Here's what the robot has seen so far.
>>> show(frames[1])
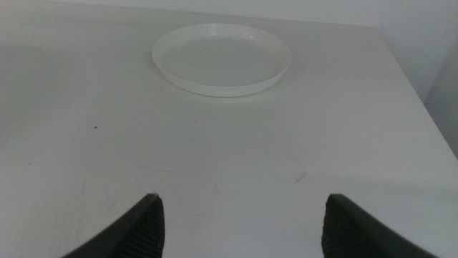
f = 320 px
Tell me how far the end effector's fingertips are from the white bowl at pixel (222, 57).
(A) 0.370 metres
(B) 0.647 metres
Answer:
A
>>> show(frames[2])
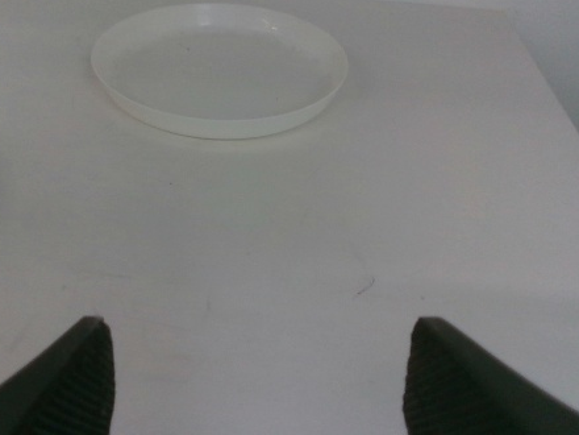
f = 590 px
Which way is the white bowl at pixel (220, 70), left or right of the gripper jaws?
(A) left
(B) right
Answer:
A
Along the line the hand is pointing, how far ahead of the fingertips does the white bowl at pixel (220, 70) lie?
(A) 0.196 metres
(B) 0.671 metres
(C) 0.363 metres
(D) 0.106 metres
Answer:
C
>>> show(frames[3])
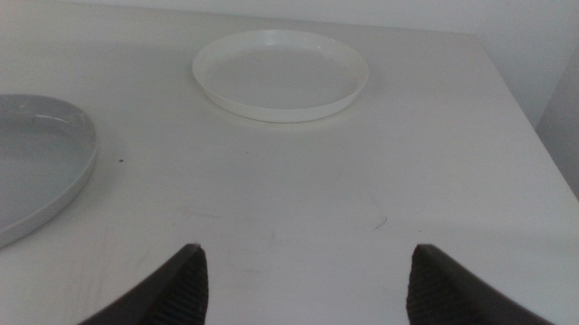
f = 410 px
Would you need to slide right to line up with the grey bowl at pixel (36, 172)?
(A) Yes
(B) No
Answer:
B
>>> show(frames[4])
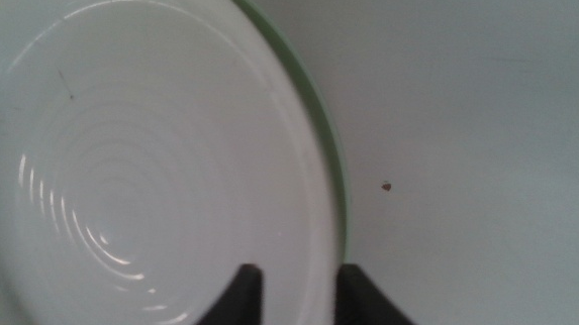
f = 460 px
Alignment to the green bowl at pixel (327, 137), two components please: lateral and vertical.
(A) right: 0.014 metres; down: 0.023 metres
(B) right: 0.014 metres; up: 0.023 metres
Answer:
B
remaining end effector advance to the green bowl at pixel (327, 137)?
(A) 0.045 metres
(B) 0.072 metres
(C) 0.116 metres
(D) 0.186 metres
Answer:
B
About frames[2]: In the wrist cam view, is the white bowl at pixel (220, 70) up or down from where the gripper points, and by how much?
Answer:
up: 0.003 metres
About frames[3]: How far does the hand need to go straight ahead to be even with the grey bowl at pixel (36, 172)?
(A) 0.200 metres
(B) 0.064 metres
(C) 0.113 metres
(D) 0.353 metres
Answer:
A
